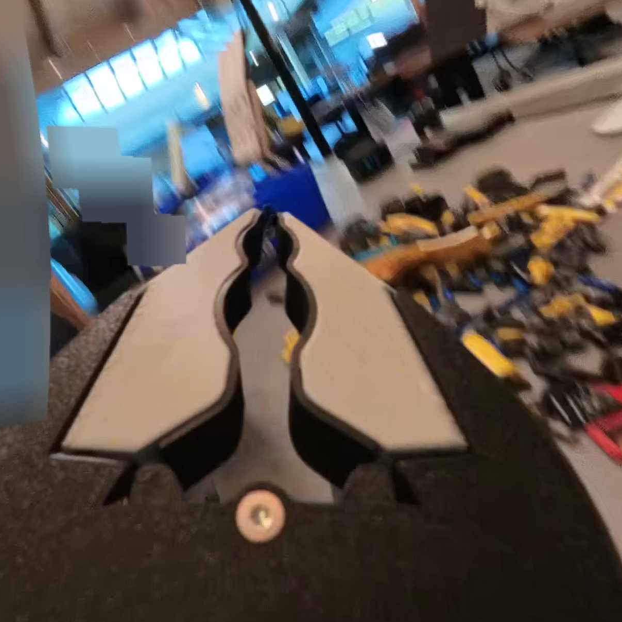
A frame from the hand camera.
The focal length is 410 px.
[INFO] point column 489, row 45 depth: 76.6 in
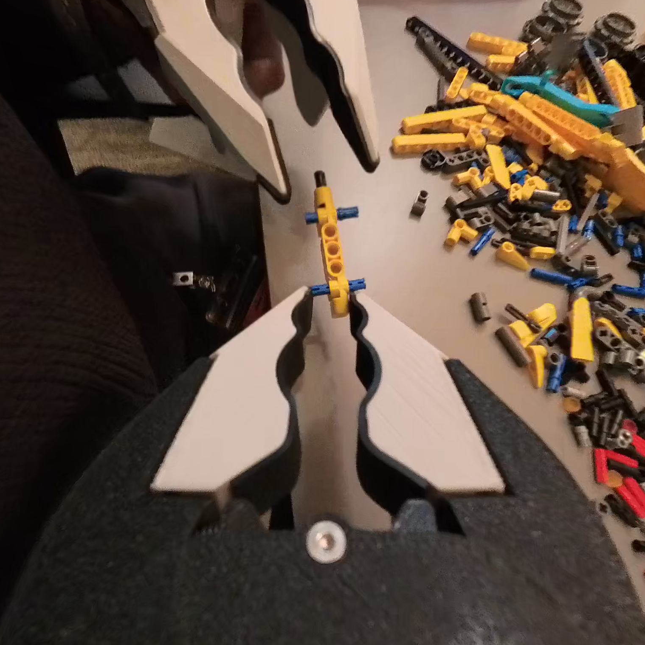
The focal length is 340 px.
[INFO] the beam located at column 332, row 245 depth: 5.8 in
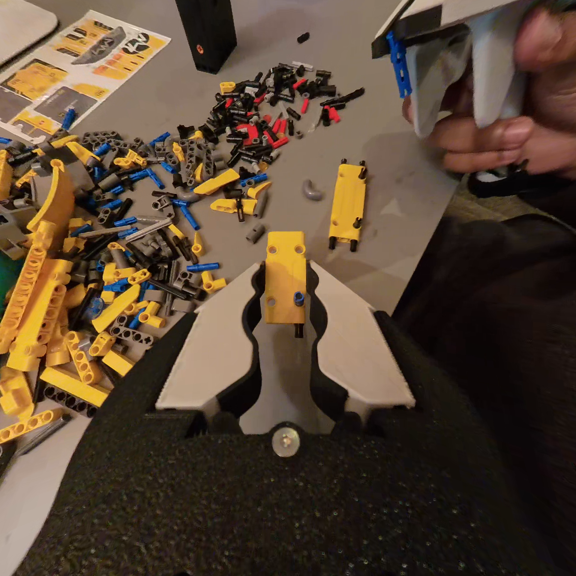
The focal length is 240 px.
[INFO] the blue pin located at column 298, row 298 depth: 5.2 in
